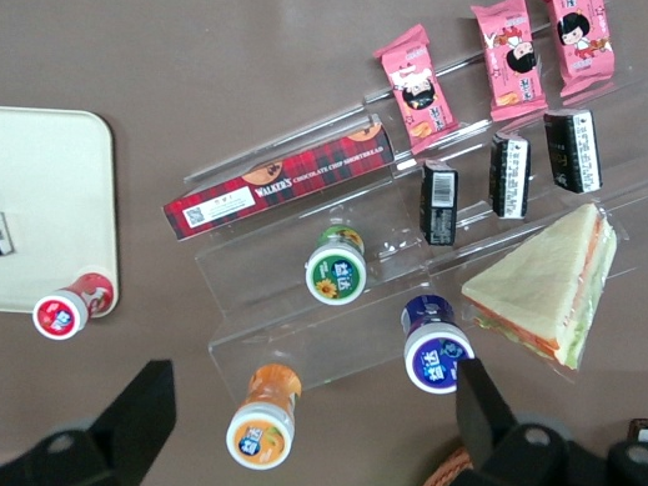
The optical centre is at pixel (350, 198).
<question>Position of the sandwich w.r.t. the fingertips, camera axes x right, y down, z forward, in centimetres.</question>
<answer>(15.8, 2.5, 22.3)</answer>
